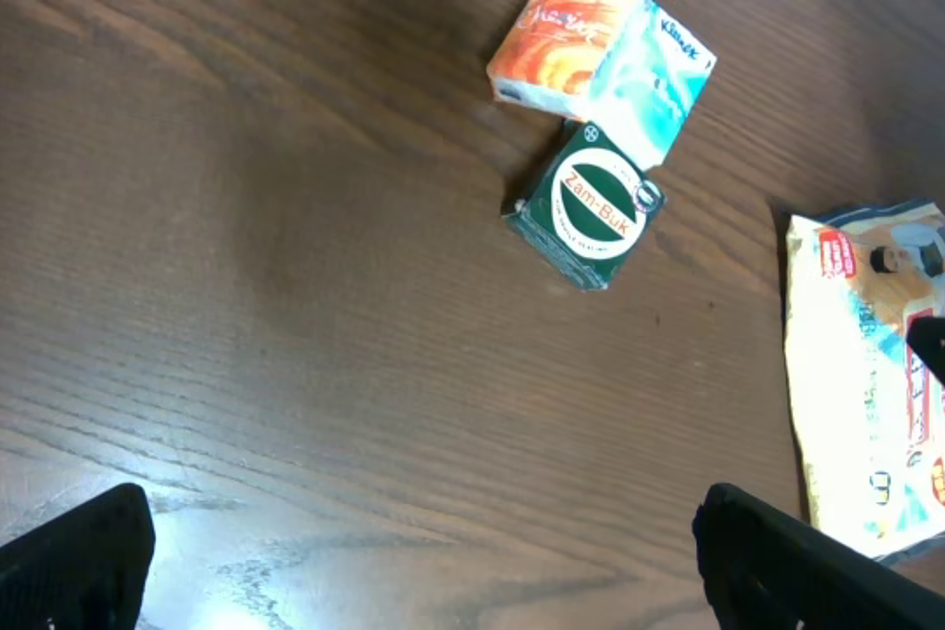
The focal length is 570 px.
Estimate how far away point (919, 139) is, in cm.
38.0
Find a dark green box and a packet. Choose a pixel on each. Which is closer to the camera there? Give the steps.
Dark green box: at (583, 217), depth ≈ 28.5 cm
Packet: at (879, 422), depth ≈ 35.2 cm
Comparison: 28.5 < 35.2
Closer: dark green box
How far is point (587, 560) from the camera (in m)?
0.315
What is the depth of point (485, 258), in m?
0.296
